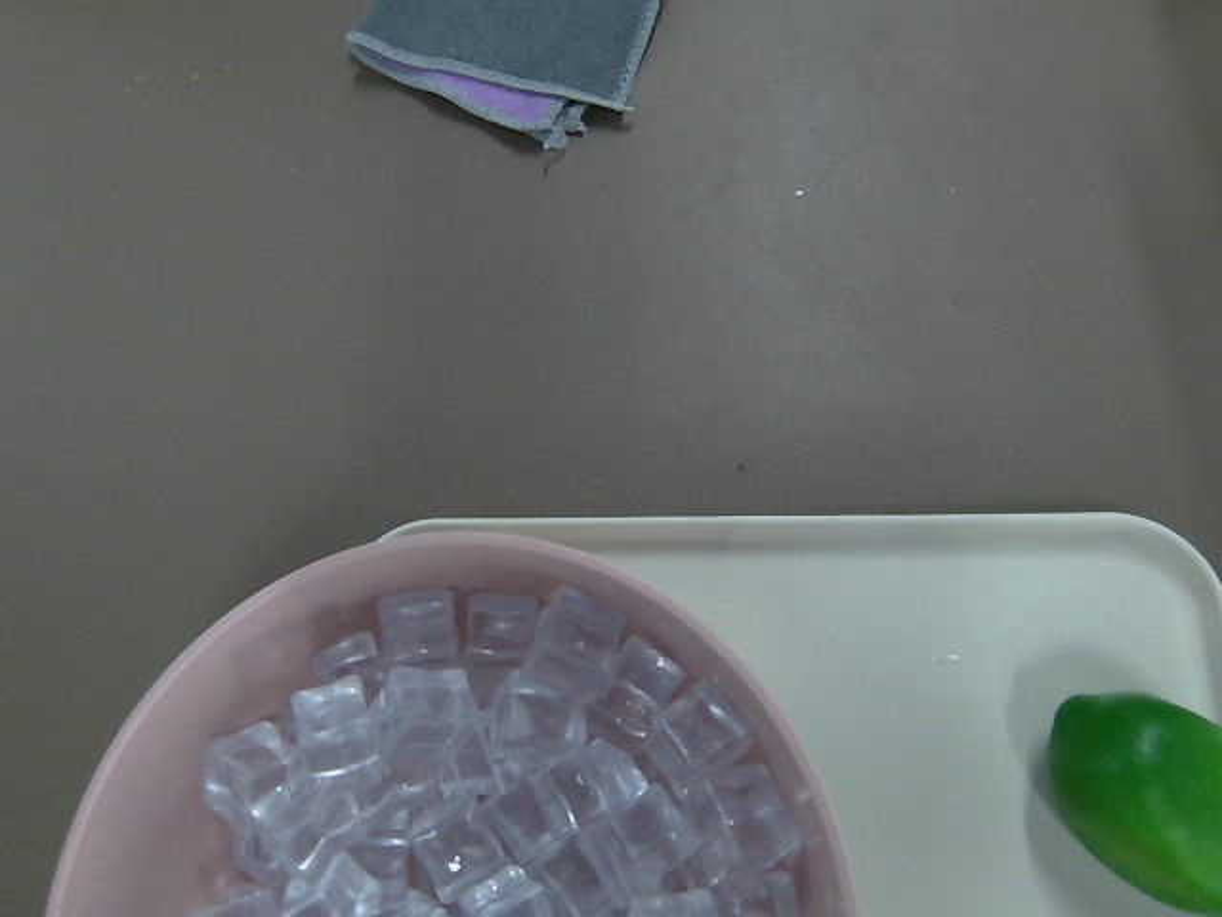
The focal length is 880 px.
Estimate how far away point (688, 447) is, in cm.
34.5
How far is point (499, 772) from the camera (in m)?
0.257
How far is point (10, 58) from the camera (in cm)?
43.8
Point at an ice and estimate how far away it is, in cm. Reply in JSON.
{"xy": [417, 619], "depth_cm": 26.5}
